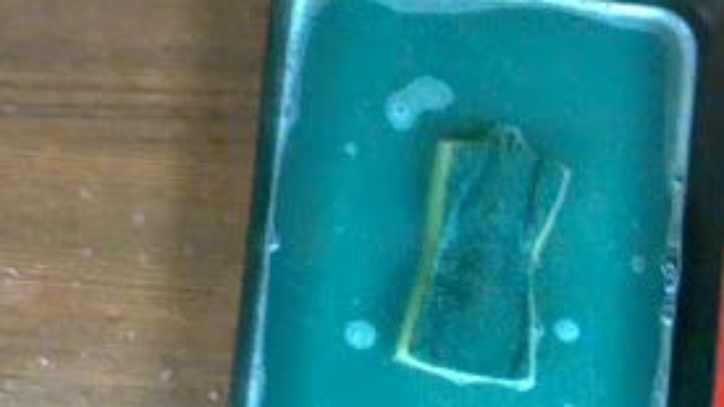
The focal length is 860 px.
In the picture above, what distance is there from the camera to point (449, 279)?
0.35m

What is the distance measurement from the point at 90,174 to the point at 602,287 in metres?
0.22

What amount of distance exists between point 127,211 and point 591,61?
0.683 feet

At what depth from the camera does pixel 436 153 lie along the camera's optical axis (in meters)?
0.36

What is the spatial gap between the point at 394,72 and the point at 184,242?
11.4cm

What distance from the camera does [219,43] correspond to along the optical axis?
0.37 m

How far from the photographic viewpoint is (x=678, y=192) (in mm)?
365

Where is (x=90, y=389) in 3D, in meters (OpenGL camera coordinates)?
(-0.113, -0.078, -0.351)

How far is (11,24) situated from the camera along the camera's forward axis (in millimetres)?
366

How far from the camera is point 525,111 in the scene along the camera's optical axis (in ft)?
1.21

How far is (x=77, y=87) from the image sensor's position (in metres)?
0.36

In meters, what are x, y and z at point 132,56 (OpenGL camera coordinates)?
(-0.098, 0.062, -0.368)

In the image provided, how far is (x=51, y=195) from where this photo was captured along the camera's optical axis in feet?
1.18

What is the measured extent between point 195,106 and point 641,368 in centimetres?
22.0

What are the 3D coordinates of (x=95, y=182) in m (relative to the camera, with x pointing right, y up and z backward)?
(-0.113, 0.009, -0.361)

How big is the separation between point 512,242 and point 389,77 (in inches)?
3.43

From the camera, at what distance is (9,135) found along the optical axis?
36.1cm

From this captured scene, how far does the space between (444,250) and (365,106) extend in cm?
6.9
